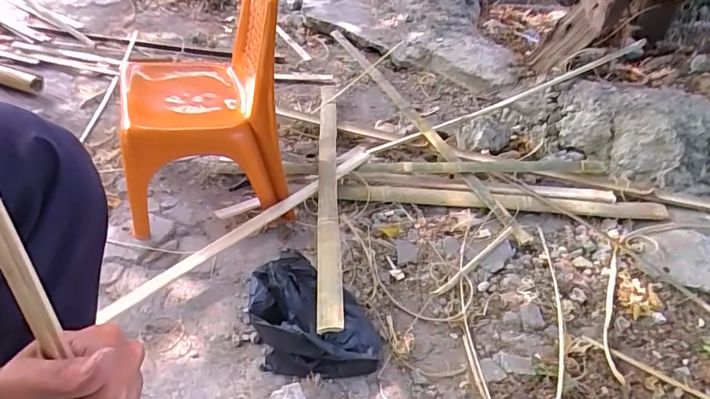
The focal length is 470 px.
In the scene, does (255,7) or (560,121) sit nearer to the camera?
(255,7)

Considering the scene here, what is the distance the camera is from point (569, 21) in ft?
3.807

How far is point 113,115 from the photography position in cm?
119.7

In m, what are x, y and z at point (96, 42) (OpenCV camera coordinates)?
(-0.842, -0.511, 1.522)

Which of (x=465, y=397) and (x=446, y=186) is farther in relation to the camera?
(x=446, y=186)

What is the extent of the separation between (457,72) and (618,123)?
1.522ft

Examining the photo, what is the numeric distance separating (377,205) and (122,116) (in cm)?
50.1

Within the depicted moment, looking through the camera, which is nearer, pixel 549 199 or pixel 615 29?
pixel 549 199

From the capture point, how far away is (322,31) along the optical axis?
5.180 feet

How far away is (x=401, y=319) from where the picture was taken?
788 mm

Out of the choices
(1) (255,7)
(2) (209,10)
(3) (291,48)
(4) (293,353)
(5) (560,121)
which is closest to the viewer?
(4) (293,353)

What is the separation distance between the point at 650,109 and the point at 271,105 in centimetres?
81.5

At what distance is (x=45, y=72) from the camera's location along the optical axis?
4.532ft

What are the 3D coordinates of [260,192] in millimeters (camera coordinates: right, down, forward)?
(-188, -13, 931)

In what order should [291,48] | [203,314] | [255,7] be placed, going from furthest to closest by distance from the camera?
[291,48] → [255,7] → [203,314]

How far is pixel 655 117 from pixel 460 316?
0.639 metres

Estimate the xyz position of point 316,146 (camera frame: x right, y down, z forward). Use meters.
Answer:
(-0.094, -0.127, 1.124)

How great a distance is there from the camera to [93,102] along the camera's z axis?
49.01 inches

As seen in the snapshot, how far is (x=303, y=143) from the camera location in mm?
1145

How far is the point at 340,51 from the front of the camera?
4.958ft

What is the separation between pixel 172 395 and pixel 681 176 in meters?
1.025

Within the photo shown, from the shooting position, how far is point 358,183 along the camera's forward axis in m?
0.994

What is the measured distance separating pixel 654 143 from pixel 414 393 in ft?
2.417
